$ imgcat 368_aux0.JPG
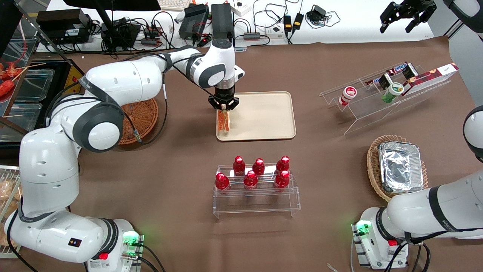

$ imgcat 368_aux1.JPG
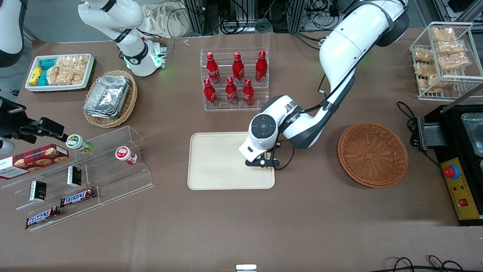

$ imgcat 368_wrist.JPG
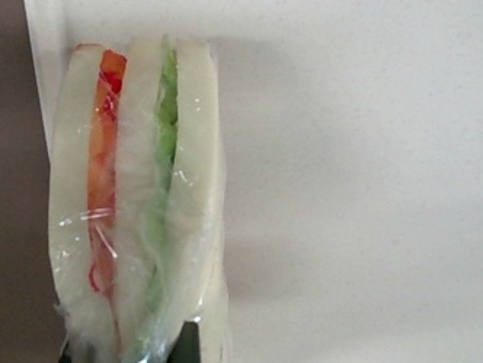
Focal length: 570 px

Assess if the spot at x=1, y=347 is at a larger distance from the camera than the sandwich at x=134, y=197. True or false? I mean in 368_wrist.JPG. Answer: true
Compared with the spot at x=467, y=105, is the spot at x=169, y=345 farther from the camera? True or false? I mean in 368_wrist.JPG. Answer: false
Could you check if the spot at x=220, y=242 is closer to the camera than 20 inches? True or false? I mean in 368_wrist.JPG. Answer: true
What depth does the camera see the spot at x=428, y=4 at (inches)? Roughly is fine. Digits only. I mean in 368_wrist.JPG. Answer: 8
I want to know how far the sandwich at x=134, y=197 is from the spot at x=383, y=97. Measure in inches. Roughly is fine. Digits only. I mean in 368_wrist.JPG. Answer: 5
